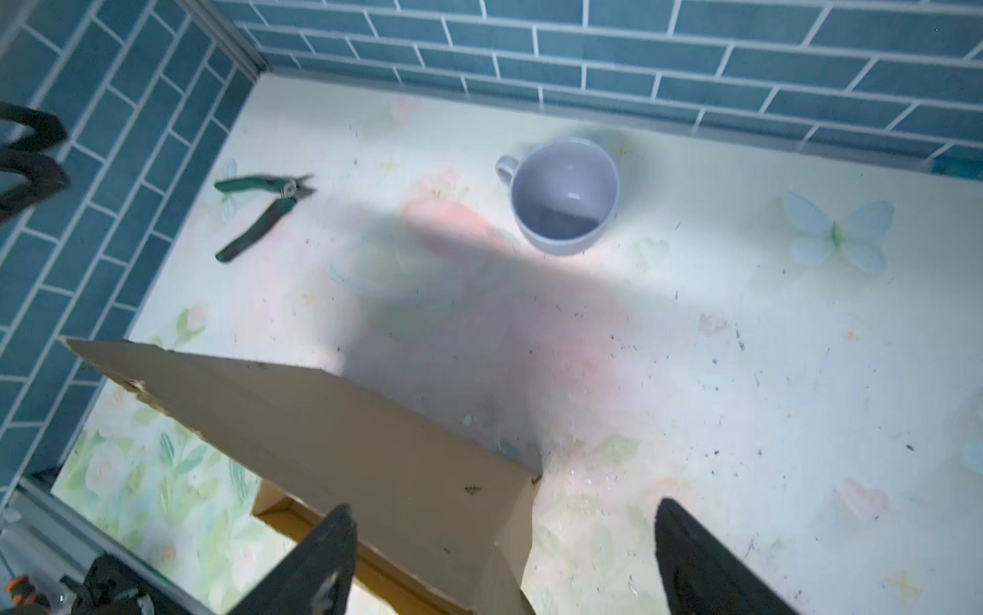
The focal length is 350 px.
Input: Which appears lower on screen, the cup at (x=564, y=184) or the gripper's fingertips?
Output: the gripper's fingertips
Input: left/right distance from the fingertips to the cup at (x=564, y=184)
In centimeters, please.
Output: 8.3 centimeters right
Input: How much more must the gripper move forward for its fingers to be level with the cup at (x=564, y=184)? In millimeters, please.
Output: ~399 millimeters
